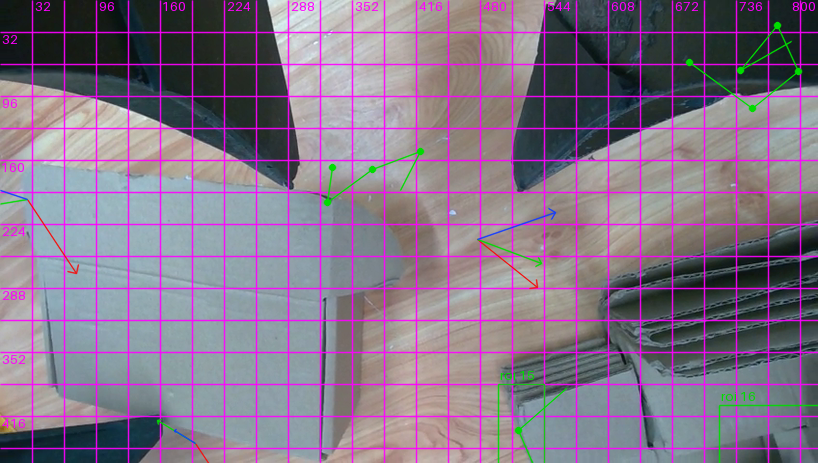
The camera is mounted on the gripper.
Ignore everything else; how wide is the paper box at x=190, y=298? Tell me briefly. For the paper box at x=190, y=298, the width is 18.8 cm.
